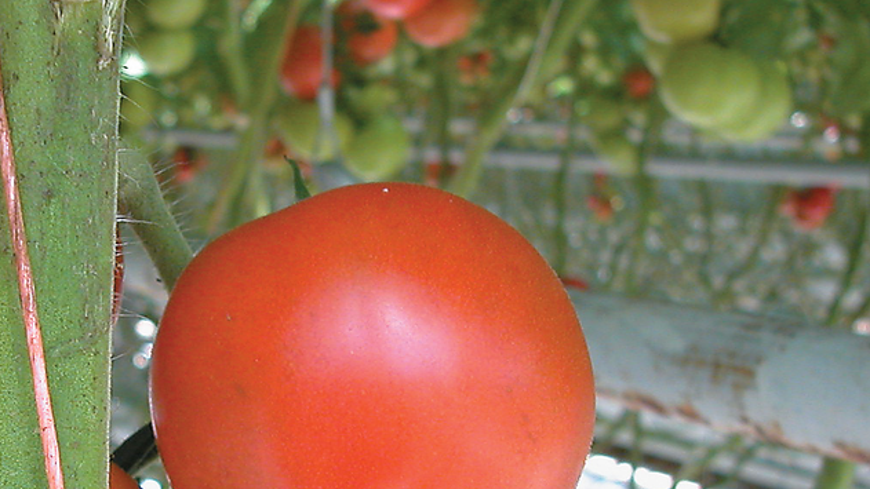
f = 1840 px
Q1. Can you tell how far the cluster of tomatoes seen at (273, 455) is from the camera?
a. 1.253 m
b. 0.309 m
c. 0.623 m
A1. b

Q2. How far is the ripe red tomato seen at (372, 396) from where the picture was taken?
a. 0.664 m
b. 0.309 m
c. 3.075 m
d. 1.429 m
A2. b

